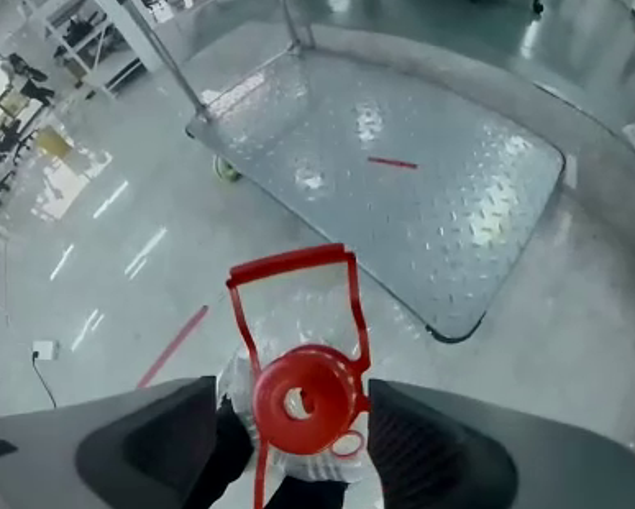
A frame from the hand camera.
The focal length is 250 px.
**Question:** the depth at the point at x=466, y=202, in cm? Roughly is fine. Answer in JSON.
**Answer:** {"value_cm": 51}

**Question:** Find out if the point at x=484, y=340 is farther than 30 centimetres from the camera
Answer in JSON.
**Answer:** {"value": true}

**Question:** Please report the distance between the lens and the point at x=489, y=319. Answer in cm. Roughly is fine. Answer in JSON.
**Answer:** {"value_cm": 56}

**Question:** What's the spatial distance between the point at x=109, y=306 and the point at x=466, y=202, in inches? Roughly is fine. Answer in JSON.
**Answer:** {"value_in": 49}

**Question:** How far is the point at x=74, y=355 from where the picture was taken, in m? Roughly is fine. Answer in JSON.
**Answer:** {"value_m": 0.73}

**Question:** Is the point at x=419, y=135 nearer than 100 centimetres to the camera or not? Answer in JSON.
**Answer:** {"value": true}

